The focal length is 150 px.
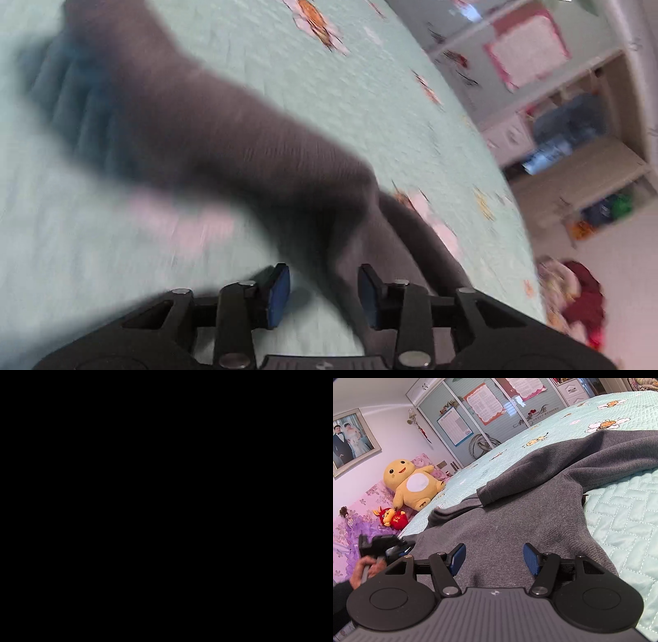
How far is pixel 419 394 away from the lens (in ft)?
6.05

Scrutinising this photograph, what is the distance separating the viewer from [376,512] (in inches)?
41.05

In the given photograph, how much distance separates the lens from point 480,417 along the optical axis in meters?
2.06

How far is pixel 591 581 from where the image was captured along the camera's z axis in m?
0.06

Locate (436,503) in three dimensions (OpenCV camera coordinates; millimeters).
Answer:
(-374, -50, 892)

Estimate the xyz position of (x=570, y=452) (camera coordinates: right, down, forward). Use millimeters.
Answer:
(108, -86, 192)

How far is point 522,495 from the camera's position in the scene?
0.760 ft

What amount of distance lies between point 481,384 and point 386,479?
1920 millimetres

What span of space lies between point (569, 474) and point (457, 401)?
101.90 inches

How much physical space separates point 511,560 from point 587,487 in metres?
0.12

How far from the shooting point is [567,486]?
0.15m

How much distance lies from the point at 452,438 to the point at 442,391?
3.028ft

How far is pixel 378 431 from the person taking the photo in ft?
4.39

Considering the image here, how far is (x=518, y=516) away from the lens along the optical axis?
0.18 metres

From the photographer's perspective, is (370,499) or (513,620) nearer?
(513,620)

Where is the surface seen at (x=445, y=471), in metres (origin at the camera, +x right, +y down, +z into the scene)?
(-0.765, -0.577, 2.092)

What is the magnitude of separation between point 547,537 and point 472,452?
2.57 metres

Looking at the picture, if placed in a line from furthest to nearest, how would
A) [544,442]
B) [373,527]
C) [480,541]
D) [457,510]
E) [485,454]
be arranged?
[485,454] > [373,527] > [544,442] > [457,510] > [480,541]

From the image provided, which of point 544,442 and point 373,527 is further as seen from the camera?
point 373,527

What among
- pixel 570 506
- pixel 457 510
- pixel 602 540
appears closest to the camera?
pixel 602 540

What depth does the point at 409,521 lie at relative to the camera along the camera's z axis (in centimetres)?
114.6

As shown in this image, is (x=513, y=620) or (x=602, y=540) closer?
(x=513, y=620)

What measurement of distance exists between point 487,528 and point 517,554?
0.222ft
